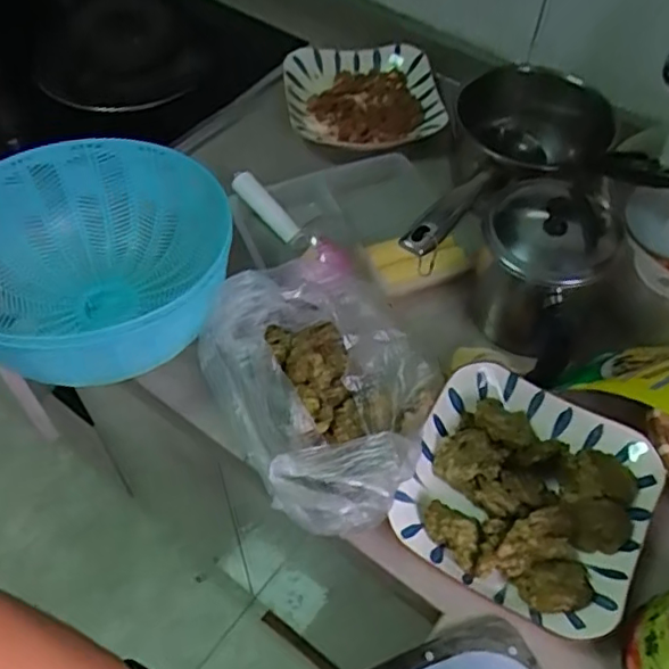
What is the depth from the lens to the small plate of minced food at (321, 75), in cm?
83.4
